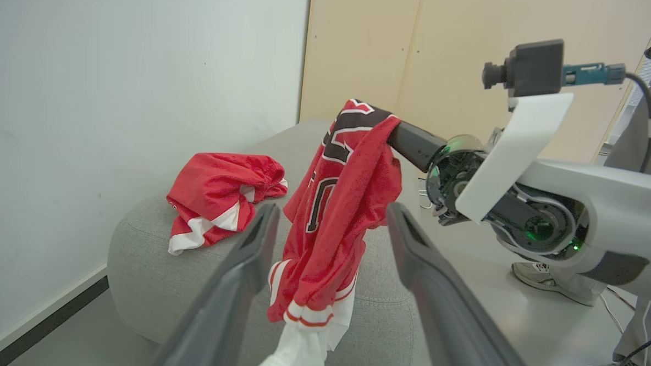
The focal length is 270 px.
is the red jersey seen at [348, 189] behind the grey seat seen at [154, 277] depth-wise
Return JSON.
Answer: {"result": false}
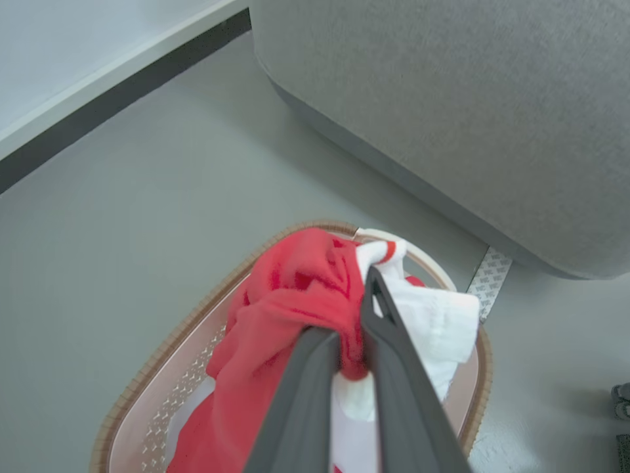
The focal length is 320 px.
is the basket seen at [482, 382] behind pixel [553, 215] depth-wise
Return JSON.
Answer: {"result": false}
